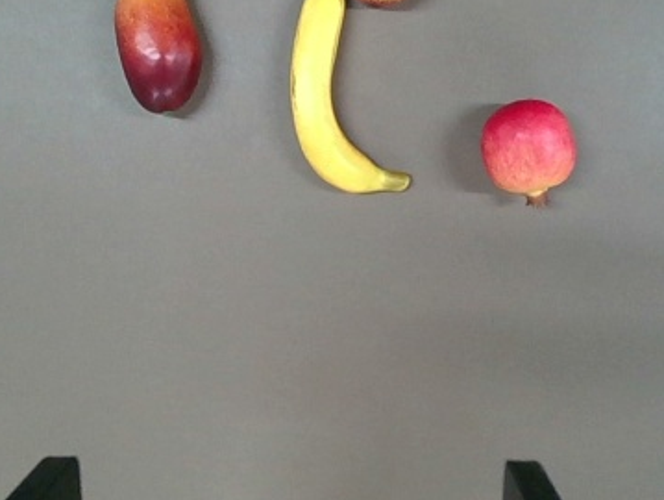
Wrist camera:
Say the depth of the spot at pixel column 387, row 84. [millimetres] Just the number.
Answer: 626
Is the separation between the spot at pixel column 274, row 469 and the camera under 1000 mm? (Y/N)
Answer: Y.
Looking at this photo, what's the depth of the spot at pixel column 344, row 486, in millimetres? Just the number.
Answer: 691
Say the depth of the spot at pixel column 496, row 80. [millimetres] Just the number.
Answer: 621
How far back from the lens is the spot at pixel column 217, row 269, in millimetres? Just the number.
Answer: 660
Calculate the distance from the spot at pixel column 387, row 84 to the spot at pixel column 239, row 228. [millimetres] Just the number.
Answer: 185
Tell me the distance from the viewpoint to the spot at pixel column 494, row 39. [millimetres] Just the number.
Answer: 615
